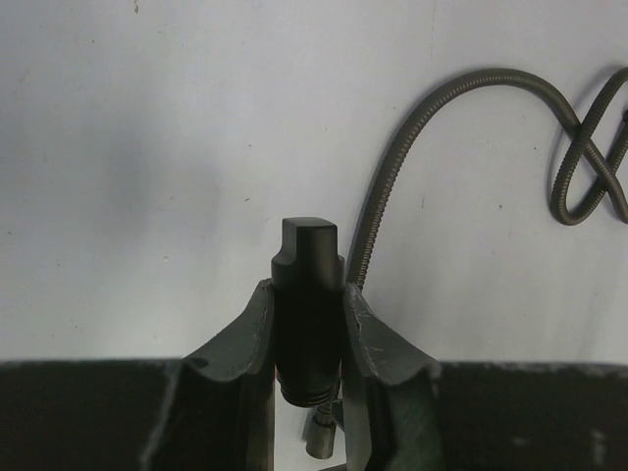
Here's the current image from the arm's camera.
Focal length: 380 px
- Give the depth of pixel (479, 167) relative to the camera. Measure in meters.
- Roughly 0.340 meters.
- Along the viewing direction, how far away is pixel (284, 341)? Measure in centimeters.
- Roughly 12.6 centimeters.
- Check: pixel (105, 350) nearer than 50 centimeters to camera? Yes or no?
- Yes.
